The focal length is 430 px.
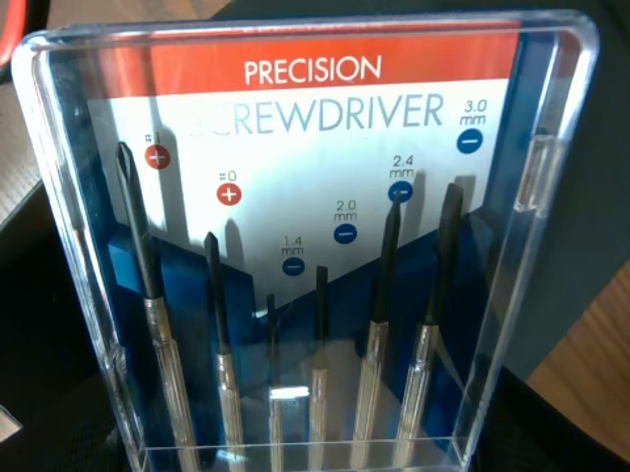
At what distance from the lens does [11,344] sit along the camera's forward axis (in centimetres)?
22.2

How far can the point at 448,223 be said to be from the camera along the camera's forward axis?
63 mm

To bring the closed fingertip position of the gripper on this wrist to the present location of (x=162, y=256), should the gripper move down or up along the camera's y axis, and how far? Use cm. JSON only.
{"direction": "up", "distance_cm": 3.1}

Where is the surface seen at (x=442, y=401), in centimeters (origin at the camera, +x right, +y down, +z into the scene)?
(2.2, 2.9, 7.6)

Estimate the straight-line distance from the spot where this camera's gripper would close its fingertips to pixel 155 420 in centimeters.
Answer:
2.9

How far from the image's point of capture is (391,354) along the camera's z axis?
71mm

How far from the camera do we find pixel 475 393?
7.4 cm

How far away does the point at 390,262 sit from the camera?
0.214 feet

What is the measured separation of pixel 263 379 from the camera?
7.1 centimetres

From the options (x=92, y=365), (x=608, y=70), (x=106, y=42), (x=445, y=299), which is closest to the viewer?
(x=106, y=42)

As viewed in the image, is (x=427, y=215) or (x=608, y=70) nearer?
(x=427, y=215)

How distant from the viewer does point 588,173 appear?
23.5 cm

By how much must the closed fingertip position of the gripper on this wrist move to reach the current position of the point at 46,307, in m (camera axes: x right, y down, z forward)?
(-0.162, 0.012, 0.161)

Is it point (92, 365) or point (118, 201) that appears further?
point (92, 365)

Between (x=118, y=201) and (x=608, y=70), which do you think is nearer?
(x=118, y=201)

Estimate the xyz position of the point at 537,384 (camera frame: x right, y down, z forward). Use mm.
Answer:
(137, 93, 280)

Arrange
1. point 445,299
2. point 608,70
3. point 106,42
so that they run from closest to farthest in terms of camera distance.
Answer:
1. point 106,42
2. point 445,299
3. point 608,70

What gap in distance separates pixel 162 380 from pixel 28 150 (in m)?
0.239

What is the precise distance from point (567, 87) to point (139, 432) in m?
0.084

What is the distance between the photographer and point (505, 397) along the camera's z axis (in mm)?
74

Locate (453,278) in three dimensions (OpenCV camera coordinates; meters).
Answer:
(0.021, 0.006, 0.067)

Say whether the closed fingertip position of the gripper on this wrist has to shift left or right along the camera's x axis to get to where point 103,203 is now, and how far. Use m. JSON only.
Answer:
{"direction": "left", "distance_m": 0.019}

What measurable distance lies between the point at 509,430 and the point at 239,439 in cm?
4.4

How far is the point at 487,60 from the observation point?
0.183 ft

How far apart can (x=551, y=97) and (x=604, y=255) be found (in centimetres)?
22.9
